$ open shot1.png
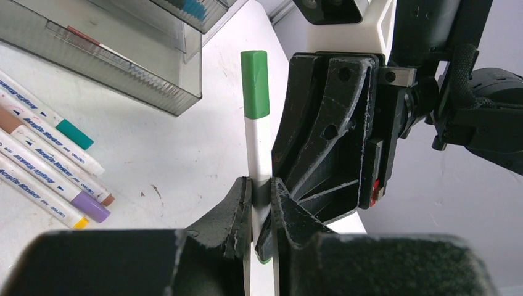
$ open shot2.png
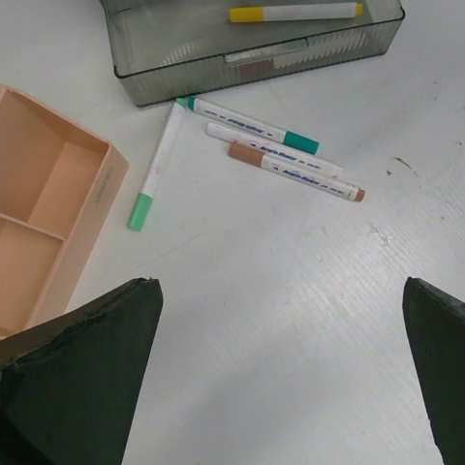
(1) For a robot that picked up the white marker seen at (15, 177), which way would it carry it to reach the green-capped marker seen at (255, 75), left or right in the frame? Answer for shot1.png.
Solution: right
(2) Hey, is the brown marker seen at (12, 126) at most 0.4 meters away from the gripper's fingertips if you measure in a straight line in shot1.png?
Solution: Yes.
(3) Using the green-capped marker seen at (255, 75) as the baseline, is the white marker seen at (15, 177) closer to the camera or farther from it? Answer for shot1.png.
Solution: farther
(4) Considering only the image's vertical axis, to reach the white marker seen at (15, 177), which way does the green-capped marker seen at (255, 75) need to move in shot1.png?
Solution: down
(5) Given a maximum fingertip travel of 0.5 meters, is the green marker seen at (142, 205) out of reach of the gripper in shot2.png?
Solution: No.
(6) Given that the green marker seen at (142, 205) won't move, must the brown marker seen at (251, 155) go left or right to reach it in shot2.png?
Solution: left
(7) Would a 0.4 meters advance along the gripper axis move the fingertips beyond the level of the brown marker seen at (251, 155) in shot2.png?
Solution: Yes.
